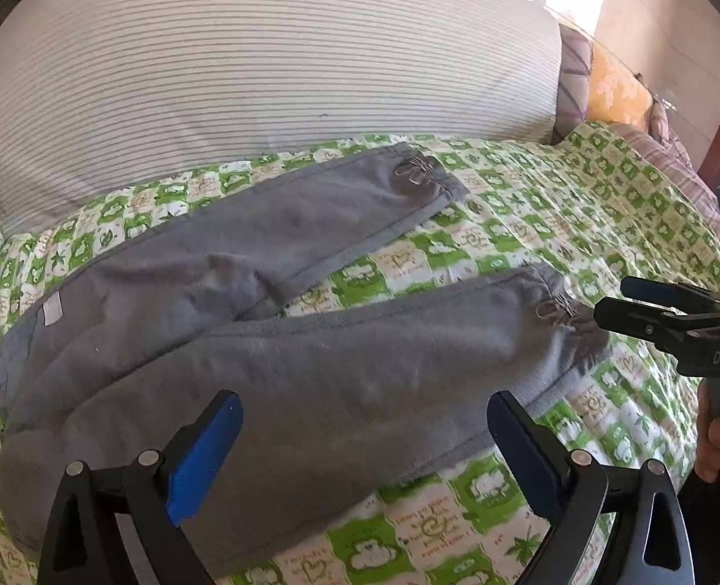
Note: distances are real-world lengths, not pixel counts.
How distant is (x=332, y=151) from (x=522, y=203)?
0.764 feet

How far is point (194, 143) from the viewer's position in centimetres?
31.5

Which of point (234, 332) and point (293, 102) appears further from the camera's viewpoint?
point (293, 102)

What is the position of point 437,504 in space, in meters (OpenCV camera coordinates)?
(0.043, 0.116, 0.137)

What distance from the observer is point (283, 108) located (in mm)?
339

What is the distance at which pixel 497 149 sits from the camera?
0.39m

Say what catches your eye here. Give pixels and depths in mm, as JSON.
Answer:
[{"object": "grey pants", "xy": [278, 327], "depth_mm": 194}]

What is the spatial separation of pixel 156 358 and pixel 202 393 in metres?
0.04

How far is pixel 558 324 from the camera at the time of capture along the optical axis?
202 mm

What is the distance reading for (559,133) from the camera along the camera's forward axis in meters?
0.51

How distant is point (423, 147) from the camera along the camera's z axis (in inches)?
14.23

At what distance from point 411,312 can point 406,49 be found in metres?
0.38

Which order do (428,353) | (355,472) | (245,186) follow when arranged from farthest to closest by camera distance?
(245,186) → (428,353) → (355,472)

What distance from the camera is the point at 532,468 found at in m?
0.07

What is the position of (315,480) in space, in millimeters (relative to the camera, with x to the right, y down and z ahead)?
(-24, 98, 138)

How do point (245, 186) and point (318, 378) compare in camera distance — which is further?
point (245, 186)

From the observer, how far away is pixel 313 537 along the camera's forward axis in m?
0.13

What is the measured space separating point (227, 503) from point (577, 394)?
9.58 inches
